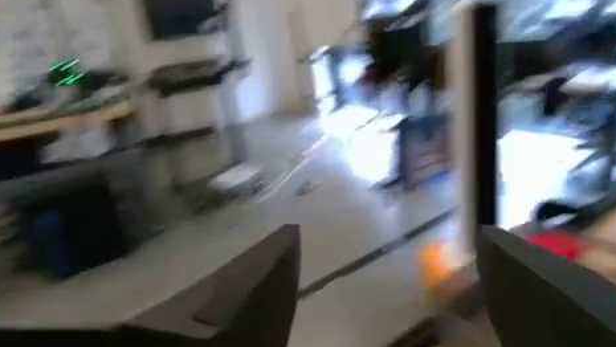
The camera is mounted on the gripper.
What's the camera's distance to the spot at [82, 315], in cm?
approximately 210.2 cm
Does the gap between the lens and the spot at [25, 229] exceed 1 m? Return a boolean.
true
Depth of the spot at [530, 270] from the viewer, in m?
approximately 0.076 m
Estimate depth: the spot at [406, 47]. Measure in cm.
approximately 245.6 cm
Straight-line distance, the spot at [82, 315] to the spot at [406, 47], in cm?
approximately 218.9 cm
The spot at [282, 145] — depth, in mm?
approximately 4454 mm
